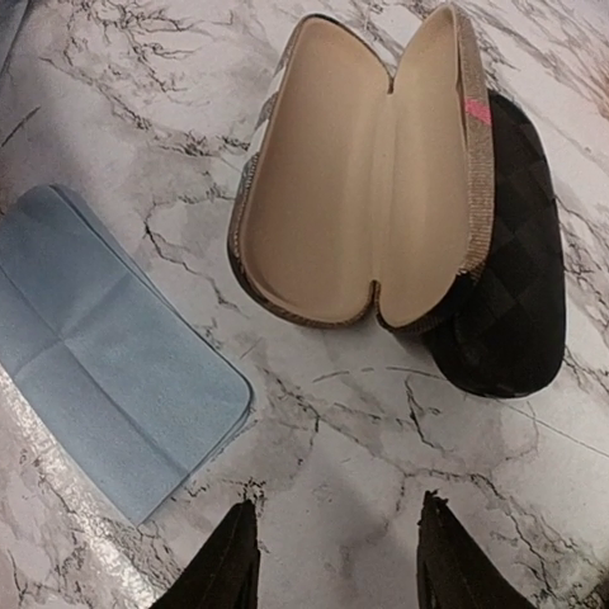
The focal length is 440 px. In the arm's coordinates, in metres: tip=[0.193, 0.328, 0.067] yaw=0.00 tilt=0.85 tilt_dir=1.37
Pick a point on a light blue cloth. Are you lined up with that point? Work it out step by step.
Light blue cloth: pixel (131, 390)
Spot straight below the gripper: (301, 503)
Error right in the image: about -0.063 m
Error up in the image: about 0.038 m
Image right, in the arm's axes = (cos(yaw), sin(yaw)) = (cos(0.00), sin(0.00)) = (1.000, 0.000)
Image up, in the arm's axes = (-sin(yaw), cos(yaw)) = (0.000, 1.000)
Move = error right * image right + error up * image up = -0.063 * (1.000, 0.000) + 0.038 * (0.000, 1.000) = (-0.063, 0.038) m
Target = tip + move = (0.193, 0.328) + (-0.063, 0.038) = (0.130, 0.366) m
Distance to move = sqrt((-0.063)^2 + 0.038^2) = 0.074 m
Lined up (within 0.02 m)? 0.074 >= 0.02, so no
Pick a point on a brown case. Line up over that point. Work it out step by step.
Brown case: pixel (364, 203)
Spot straight below the gripper: (301, 503)
Error right in the image: about 0.023 m
Error up in the image: about 0.118 m
Image right, in the arm's axes = (cos(yaw), sin(yaw)) = (cos(0.00), sin(0.00)) = (1.000, 0.000)
Image up, in the arm's axes = (-sin(yaw), cos(yaw)) = (0.000, 1.000)
Move = error right * image right + error up * image up = 0.023 * (1.000, 0.000) + 0.118 * (0.000, 1.000) = (0.023, 0.118) m
Target = tip + move = (0.193, 0.328) + (0.023, 0.118) = (0.216, 0.446) m
Distance to move = sqrt(0.023^2 + 0.118^2) = 0.120 m
Already lined up (within 0.02 m)? 0.120 >= 0.02, so no
